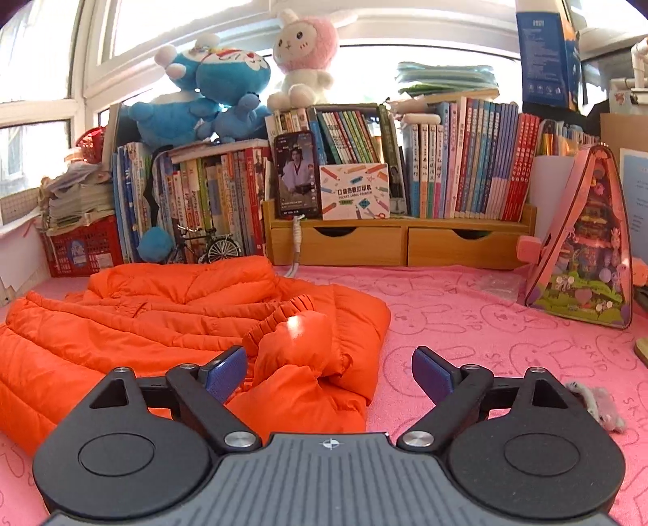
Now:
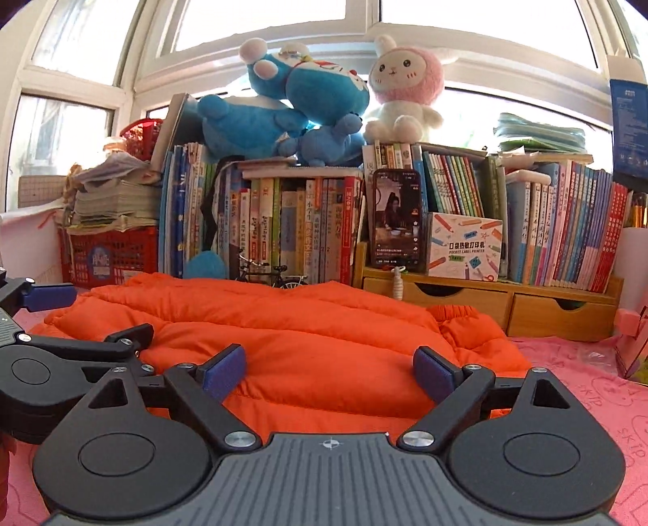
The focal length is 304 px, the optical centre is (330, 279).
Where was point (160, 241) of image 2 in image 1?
[119, 226]
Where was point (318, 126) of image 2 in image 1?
[226, 107]
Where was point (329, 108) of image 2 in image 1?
[230, 92]
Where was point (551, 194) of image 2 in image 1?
[440, 132]
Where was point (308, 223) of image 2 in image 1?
[227, 191]
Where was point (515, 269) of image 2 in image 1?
[412, 205]
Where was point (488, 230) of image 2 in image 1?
[373, 173]
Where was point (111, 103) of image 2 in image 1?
[66, 114]
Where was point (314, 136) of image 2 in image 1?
[222, 118]
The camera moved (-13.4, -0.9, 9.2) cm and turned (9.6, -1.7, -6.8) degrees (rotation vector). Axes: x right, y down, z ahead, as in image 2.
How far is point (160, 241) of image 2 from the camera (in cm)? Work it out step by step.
Match in image 1: (119, 226)
Lens distortion: too large to triangulate
Depth ≈ 48.7 cm
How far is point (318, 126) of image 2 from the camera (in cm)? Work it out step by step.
Match in image 1: (226, 107)
Lens distortion: too large to triangulate
Depth ≈ 47.9 cm
